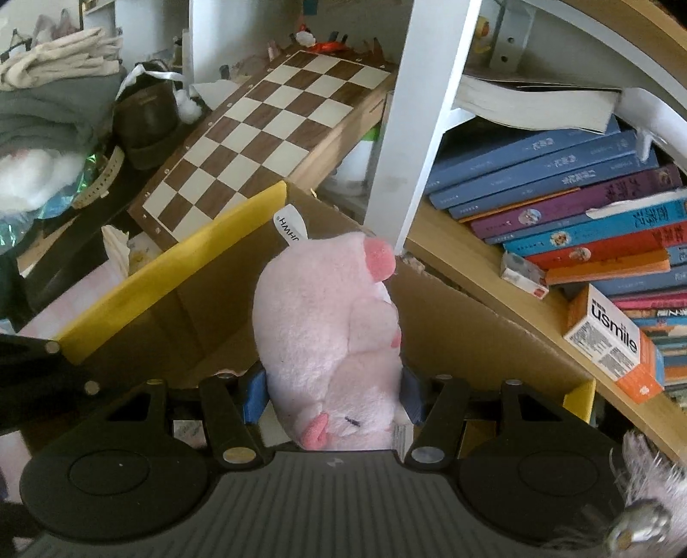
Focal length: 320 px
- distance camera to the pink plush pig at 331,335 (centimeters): 11
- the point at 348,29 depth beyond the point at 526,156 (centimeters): 20
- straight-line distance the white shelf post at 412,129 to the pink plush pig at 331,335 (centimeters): 17
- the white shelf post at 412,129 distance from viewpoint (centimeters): 21
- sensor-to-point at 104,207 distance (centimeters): 29
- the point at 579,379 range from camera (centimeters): 14
